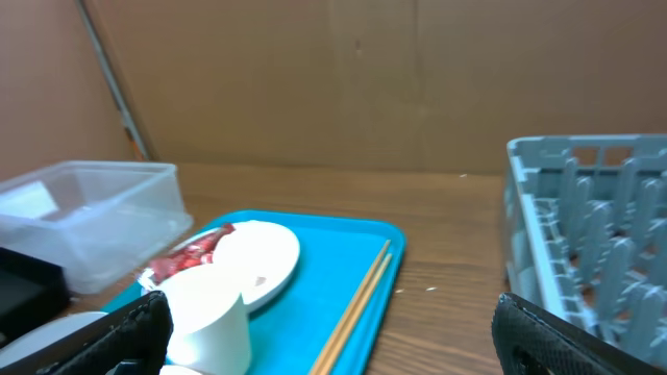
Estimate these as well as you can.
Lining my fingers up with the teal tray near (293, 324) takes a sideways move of 1.5 in left.
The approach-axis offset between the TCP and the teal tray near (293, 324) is 6.9 in.
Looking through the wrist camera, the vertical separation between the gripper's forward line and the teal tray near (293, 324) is 7.6 in down.
